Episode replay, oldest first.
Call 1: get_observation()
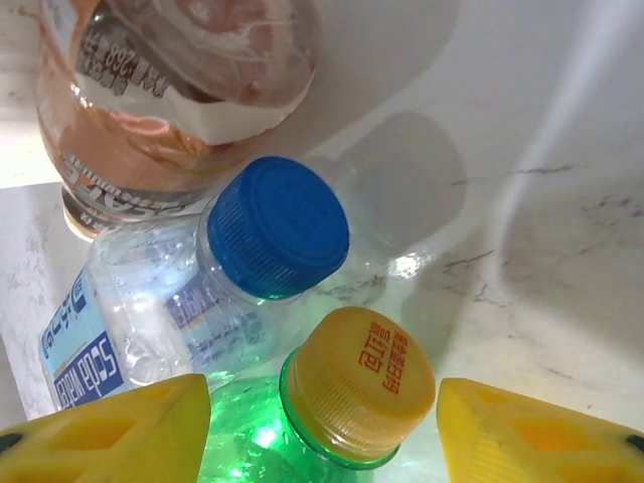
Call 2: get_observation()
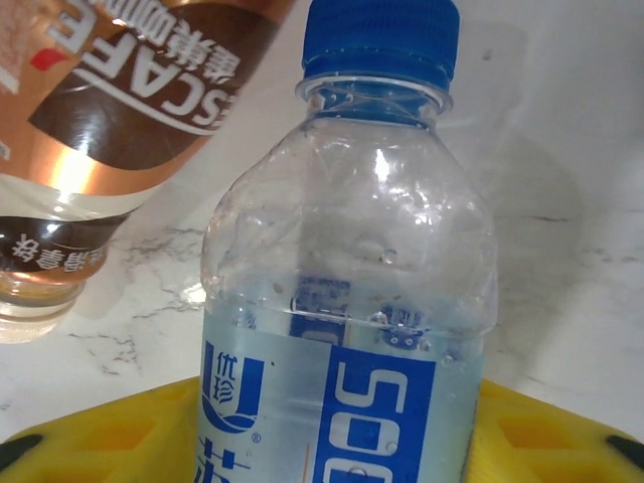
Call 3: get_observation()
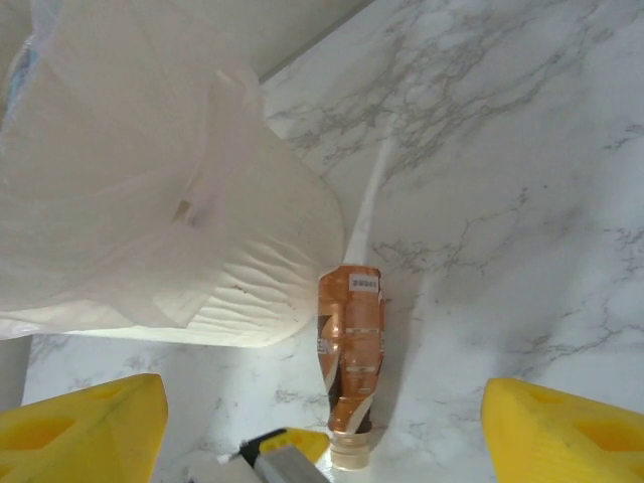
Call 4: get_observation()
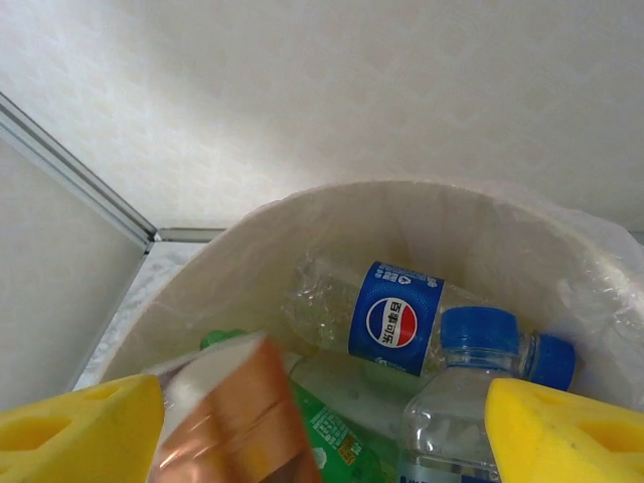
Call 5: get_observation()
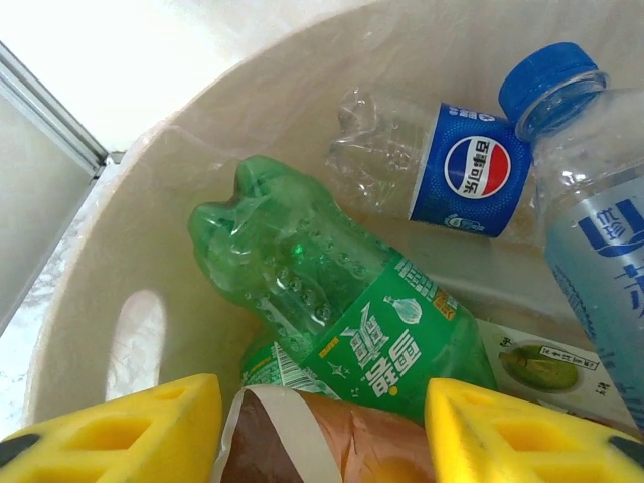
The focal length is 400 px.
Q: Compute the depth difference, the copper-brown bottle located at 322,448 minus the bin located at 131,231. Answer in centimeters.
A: -6.7
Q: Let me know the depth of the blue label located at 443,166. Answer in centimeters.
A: 17.4
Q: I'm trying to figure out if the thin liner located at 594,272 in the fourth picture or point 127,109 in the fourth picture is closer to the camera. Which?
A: thin liner located at 594,272 in the fourth picture
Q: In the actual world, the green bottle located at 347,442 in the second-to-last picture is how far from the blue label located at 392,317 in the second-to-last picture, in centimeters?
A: 6.5
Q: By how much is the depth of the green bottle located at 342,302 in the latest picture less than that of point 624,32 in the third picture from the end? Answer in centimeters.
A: 20.0
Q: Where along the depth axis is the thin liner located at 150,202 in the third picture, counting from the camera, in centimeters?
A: 18.8
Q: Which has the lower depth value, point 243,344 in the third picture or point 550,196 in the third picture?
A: point 550,196 in the third picture
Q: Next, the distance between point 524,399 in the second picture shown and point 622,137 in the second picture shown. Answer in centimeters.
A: 7.5
